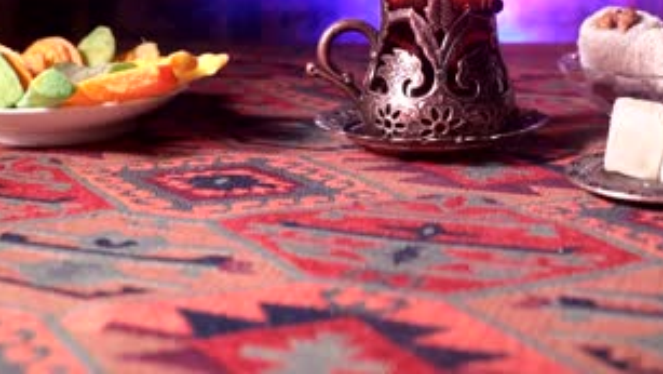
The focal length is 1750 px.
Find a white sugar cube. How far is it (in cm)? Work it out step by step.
Location: (638, 137)
Edges: (631, 176), (644, 100)
Size in pixels = sqrt((644 - 631)^2 + (176 - 100)^2) = 77 px
True size ≈ 3.3 cm
Depth = focal length * true size / size in pixels = 1750 * 3.3 / 77 = 75.0 cm
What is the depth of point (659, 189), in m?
0.748
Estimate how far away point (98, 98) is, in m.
0.871
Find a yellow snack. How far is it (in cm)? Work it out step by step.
Location: (126, 85)
Edges: (65, 102), (176, 76)
Size in pixels = sqrt((176 - 65)^2 + (102 - 76)^2) = 114 px
True size ≈ 5.6 cm
Depth = focal length * true size / size in pixels = 1750 * 5.6 / 114 = 86.0 cm
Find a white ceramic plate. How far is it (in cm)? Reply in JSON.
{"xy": [57, 122], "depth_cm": 86.9}
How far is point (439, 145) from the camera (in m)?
0.828
